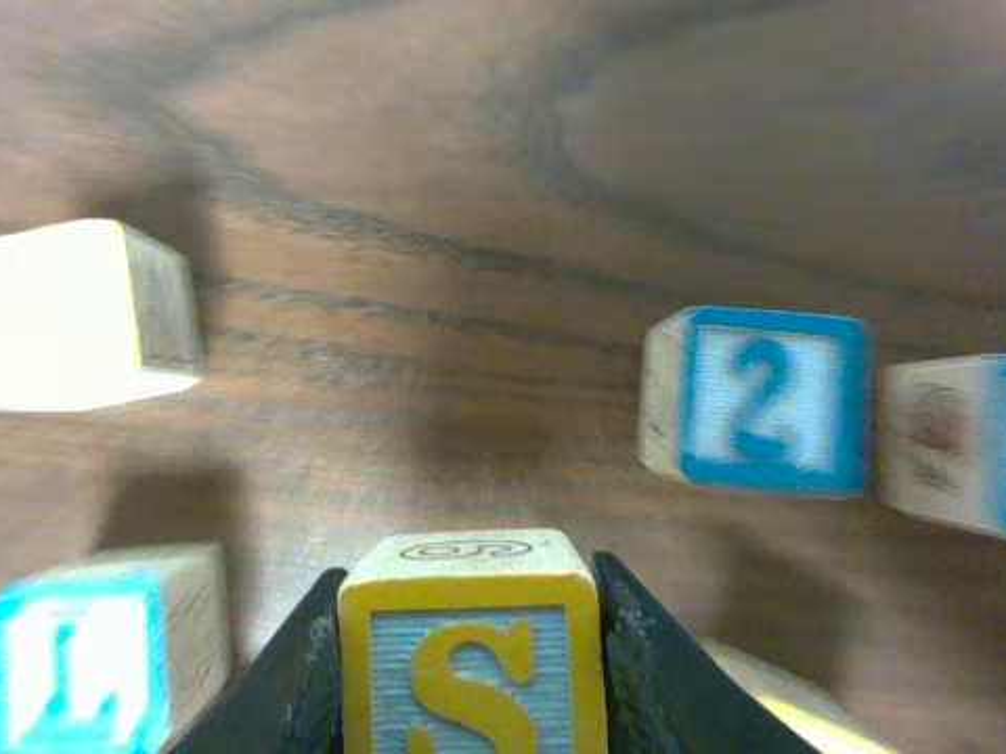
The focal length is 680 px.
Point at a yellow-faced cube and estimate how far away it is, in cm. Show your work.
Position in the image: (468, 604)
Edges: (342, 641), (598, 641)
Size in pixels = 598 - 342 = 256 px
Physical size ~ 2.9 cm
Distance = focal length * physical size / size in pixels = 680 * 2.9 / 256 = 7.7 cm
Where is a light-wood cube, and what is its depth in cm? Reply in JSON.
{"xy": [105, 656], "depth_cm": 11.7}
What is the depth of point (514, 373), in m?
0.148
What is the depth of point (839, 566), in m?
0.142
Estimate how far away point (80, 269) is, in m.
0.123
